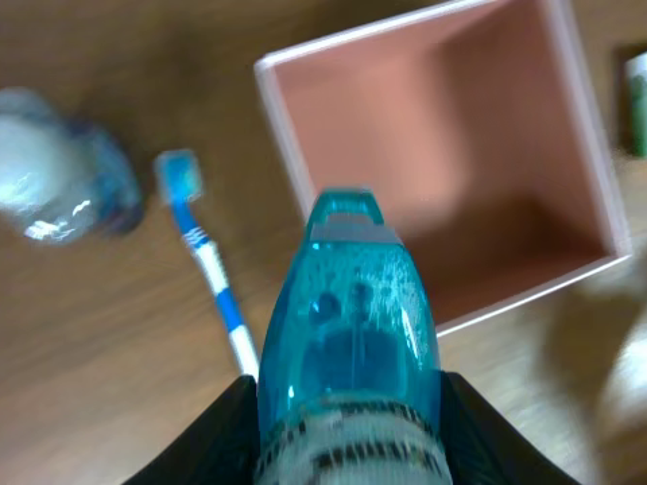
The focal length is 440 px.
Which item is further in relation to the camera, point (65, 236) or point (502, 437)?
point (65, 236)

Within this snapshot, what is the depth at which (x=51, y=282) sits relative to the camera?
1.107ft

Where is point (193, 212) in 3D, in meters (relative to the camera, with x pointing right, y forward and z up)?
(-0.099, 0.343, 0.023)

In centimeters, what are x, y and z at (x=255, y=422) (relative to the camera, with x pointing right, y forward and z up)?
(-1.3, 8.5, -3.5)

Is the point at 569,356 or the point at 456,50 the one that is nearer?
the point at 456,50

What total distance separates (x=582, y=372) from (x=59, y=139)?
1.441 ft

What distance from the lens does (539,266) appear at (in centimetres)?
32.8

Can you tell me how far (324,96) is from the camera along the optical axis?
13.52 inches

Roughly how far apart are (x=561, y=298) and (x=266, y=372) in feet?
1.21

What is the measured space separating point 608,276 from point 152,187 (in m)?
0.40

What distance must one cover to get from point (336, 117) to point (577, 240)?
0.686 feet

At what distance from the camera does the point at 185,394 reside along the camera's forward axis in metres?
0.35

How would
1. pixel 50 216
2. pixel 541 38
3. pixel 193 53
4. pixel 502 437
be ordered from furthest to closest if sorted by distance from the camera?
pixel 193 53, pixel 541 38, pixel 50 216, pixel 502 437

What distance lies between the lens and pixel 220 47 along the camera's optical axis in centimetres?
33.6

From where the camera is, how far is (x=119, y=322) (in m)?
0.34

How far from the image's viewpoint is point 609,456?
0.39 metres

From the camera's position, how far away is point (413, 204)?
0.36 metres
